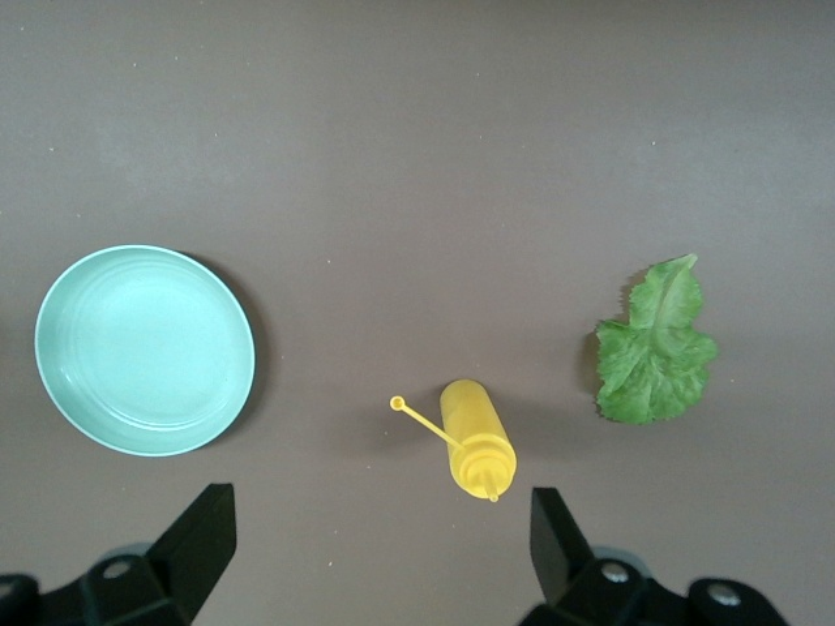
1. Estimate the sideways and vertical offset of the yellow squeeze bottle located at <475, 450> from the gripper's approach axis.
Right: 0.051 meters / down: 0.056 meters.
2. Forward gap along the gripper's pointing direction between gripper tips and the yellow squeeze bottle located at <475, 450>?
Roughly 0.183 meters.
